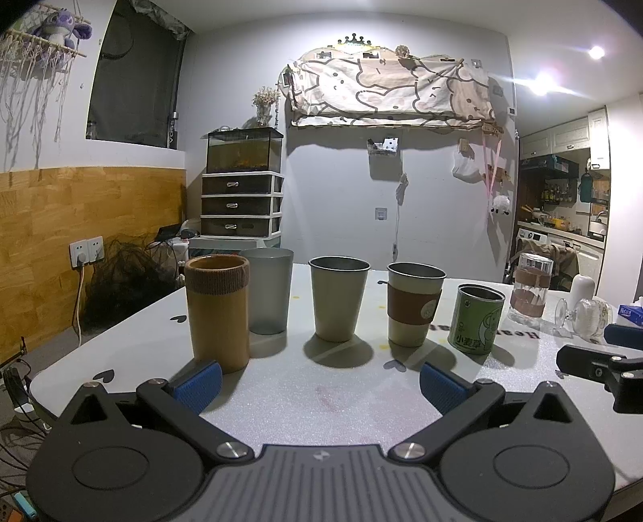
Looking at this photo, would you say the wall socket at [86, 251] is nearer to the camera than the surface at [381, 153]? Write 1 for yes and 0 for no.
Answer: 1
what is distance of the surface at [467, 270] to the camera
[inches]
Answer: 48.0 inches.
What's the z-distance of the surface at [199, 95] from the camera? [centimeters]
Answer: 115.9 centimeters.
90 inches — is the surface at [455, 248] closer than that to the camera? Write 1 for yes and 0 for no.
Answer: 1
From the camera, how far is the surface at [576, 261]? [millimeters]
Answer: 1039 millimeters.
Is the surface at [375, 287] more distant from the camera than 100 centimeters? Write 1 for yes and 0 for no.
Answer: 0
